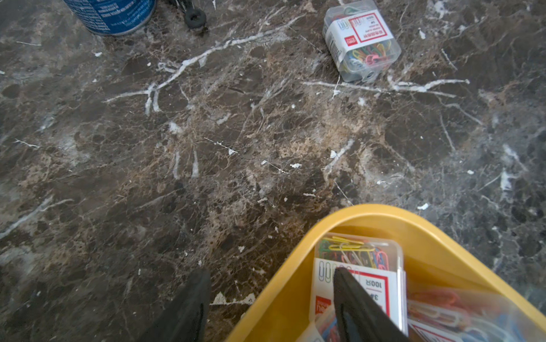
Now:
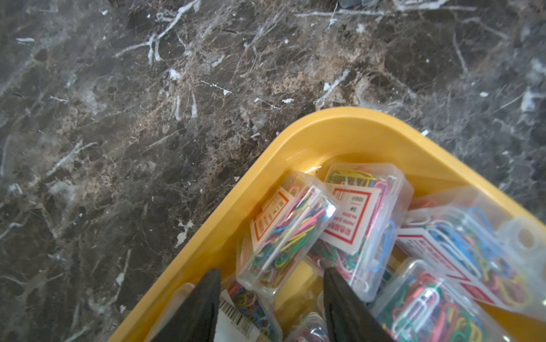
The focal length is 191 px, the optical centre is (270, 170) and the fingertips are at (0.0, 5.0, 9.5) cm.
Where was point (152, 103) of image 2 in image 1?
[146, 157]
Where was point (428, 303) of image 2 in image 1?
out of view
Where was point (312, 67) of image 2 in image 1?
[319, 134]
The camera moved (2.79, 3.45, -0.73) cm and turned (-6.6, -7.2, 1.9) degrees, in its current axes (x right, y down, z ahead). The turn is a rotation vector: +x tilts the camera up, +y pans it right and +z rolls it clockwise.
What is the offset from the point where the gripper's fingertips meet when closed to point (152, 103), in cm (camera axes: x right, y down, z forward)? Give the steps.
In image 1: (146, 157)
Lens distortion: small, but non-square pixels can throw off triangulation
Estimated depth: about 19.0 cm
Right of the camera: about -11.8 cm
Down from the camera: about -6.3 cm
Offset = (right, down, depth) - fingertips = (-11.8, -6.3, 19.0) - (0.0, 5.0, 9.5) = (-11.8, -11.3, 9.5) cm
Between the fingers? no
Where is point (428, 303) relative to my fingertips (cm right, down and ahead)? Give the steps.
In image 1: out of view, so can't triangulate
Estimated depth: about 9.5 cm
Right of the camera: about 7.9 cm
Down from the camera: about 6.2 cm
Offset = (right, down, depth) - fingertips = (7.9, 6.2, 9.5) - (0.0, 5.0, 9.5) = (7.9, 1.2, 0.0) cm
Between the fingers? no
